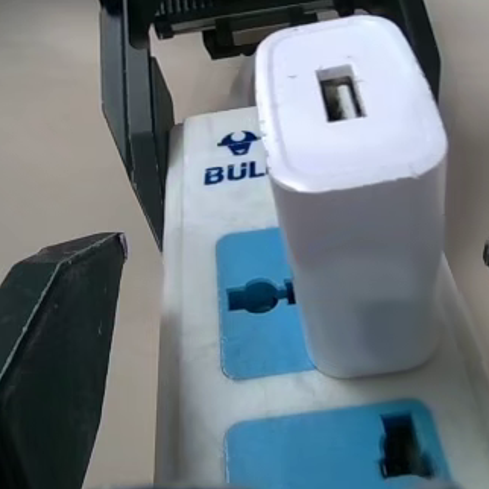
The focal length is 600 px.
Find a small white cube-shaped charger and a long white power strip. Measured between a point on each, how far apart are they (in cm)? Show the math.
Small white cube-shaped charger: pixel (353, 207), depth: about 7.3 cm
Long white power strip: pixel (237, 328), depth: about 10.5 cm
Gap across the image: about 2.7 cm
Depth gap = 10.5 - 7.3 = 3.2 cm
Total distance = sqrt(gap across the image^2 + depth gap^2) = sqrt(2.7^2 + 3.2^2) = 4.2 cm
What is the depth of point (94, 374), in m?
0.090
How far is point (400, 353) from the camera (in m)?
0.092
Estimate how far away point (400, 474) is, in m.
0.089
